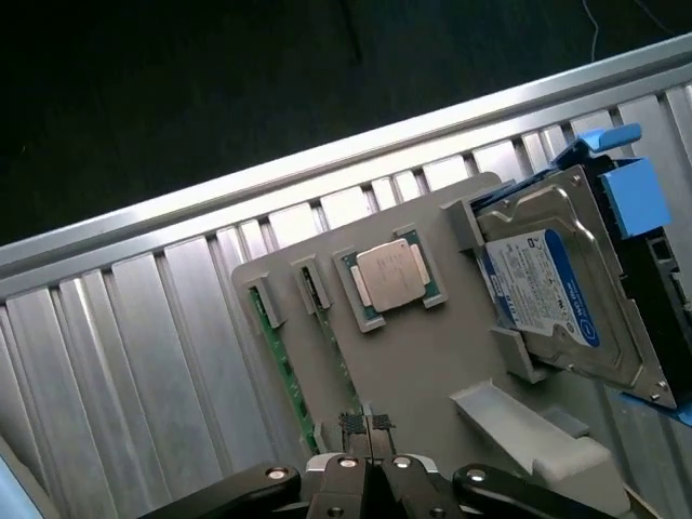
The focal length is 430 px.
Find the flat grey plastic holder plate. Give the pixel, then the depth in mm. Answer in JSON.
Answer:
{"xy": [431, 369], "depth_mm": 303}

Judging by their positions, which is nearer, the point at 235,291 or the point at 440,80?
the point at 235,291

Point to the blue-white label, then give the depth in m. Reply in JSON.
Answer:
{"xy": [550, 285], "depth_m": 0.213}

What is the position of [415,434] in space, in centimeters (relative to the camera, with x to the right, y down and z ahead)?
(5.0, 12.0, 30.1)

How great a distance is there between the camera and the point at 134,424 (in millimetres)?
303

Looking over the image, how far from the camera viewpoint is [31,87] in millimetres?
1161

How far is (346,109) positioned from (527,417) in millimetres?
1082

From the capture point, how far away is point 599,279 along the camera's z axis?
17.4 centimetres

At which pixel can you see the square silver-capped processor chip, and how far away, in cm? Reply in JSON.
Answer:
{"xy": [395, 276], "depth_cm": 29.1}

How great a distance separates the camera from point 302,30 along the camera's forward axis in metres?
1.193

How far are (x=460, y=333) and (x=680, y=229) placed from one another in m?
0.192

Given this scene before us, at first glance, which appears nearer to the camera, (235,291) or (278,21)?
(235,291)

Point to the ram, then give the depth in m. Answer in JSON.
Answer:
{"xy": [284, 369], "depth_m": 0.280}

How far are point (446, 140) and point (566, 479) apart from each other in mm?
236

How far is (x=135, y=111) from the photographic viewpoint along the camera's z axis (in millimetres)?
1161

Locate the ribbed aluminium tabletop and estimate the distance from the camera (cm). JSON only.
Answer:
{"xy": [142, 358], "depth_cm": 30.6}

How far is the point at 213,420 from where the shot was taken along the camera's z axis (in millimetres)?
305

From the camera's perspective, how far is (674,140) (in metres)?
0.326

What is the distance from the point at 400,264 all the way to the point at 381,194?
2.29 inches

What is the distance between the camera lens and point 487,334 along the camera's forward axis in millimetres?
306

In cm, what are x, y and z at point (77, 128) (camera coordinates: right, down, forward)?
(-73.4, -37.4, 115.4)

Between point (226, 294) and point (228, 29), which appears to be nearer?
point (226, 294)
